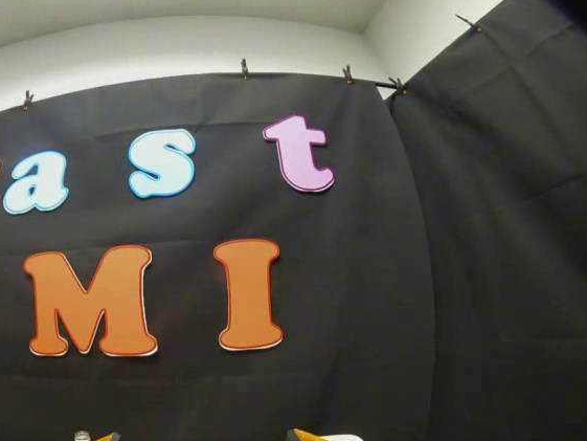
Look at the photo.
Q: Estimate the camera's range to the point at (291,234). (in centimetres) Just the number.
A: 85.1
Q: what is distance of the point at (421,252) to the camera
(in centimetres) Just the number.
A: 90.1
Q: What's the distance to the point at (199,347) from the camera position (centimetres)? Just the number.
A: 70.9
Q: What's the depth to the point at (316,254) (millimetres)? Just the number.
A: 849
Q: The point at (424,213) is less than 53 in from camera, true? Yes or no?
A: Yes
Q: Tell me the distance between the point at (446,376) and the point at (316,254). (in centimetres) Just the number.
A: 52.4
